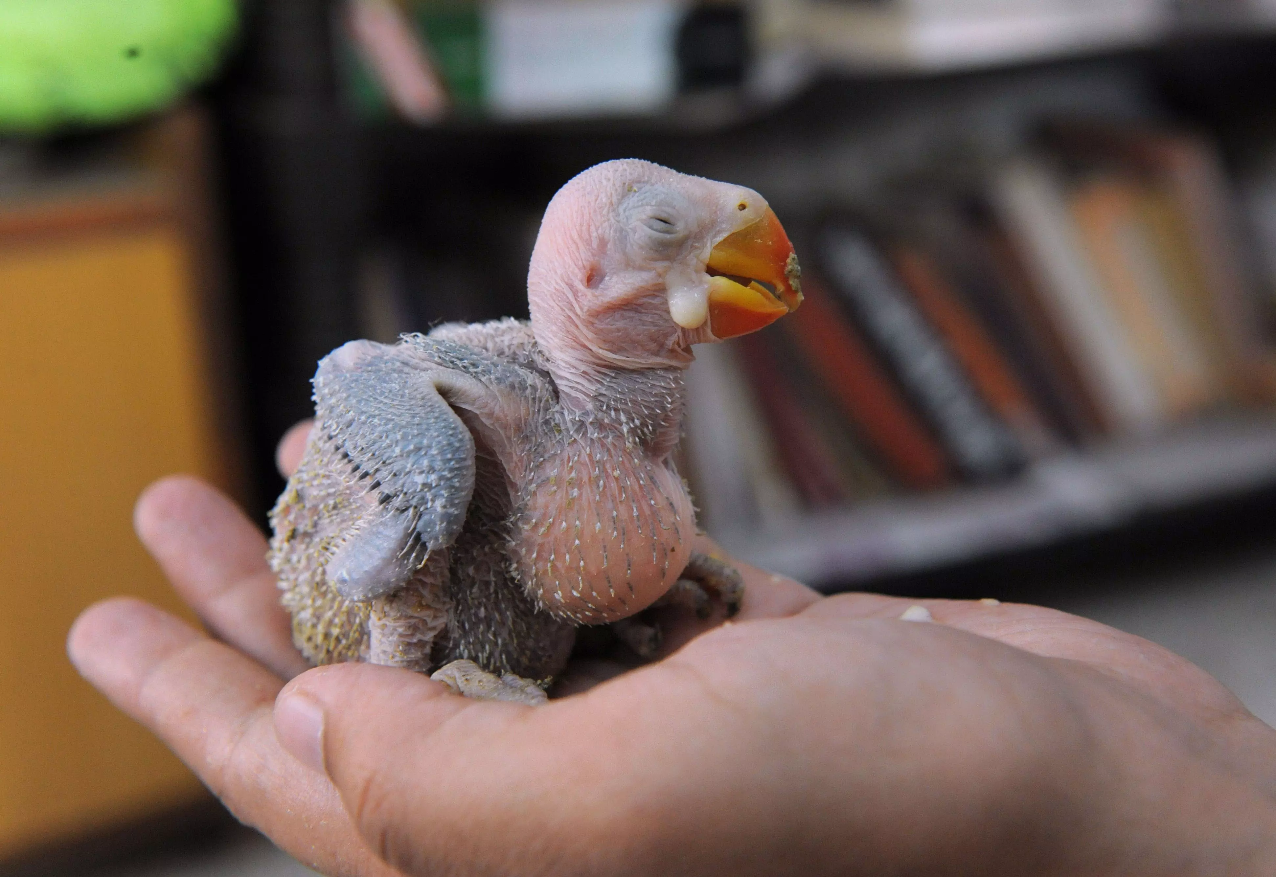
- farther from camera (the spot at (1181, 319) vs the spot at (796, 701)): the spot at (1181, 319)
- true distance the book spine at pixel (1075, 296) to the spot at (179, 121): 0.587 meters
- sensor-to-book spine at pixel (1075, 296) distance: 1.036 meters
